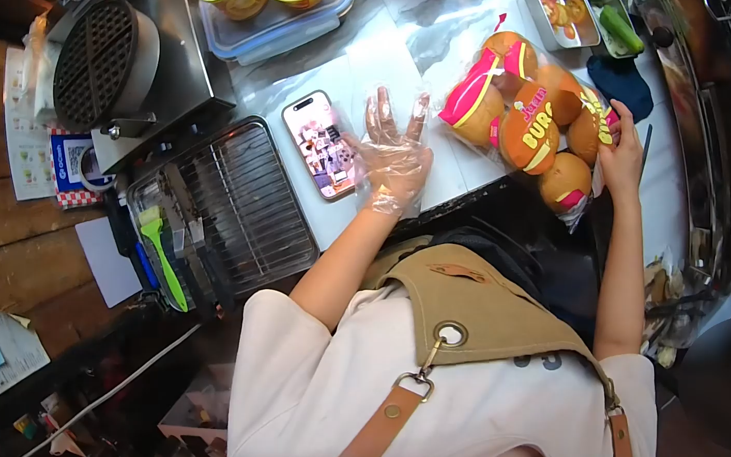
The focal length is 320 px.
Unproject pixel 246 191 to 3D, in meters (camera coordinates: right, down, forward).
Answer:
(-0.186, -0.056, 0.473)

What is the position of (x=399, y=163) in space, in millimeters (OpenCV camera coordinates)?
(41, -77, 372)

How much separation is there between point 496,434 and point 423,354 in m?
0.080

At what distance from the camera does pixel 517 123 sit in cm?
37.6

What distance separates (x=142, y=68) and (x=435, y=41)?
416 millimetres

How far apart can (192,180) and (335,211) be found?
0.864ft

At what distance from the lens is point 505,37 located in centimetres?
36.7

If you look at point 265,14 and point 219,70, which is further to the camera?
point 219,70

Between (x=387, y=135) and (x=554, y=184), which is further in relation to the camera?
(x=554, y=184)

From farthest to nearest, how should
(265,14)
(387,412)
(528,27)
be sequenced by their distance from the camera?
(528,27) > (265,14) > (387,412)

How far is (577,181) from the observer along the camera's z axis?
15.50 inches

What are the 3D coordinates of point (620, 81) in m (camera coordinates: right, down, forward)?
(0.470, -0.253, 0.397)

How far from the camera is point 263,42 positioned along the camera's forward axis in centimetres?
35.7

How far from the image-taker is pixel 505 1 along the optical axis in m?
0.393

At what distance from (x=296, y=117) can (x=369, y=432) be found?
40.3 centimetres

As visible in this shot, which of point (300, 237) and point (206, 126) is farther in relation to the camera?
point (300, 237)

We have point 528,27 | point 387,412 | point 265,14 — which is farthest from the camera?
point 528,27

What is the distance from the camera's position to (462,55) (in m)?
0.405

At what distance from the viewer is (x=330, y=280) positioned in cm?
36.0

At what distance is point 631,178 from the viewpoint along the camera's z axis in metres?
0.291

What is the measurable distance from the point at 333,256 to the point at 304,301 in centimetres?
6.3

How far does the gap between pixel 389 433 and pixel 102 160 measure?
1.715 ft

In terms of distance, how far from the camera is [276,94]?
0.439 metres
